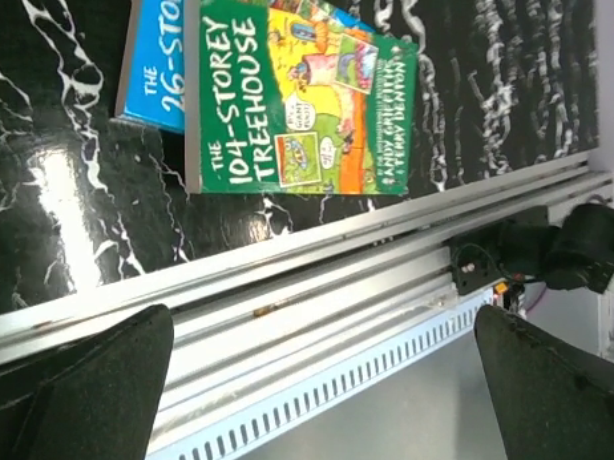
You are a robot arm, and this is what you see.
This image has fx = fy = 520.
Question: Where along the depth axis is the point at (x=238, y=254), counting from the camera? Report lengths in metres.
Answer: The point at (x=238, y=254) sits about 0.420 m away.

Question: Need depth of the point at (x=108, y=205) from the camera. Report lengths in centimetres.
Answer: Maybe 35.9 cm.

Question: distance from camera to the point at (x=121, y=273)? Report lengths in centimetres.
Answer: I'd estimate 36.6 cm.

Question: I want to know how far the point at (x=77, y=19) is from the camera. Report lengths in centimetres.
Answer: It's 34.1 cm away.

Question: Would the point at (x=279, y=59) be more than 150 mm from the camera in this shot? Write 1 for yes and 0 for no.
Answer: 1

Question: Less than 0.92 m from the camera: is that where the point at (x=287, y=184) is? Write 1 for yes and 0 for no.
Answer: 1

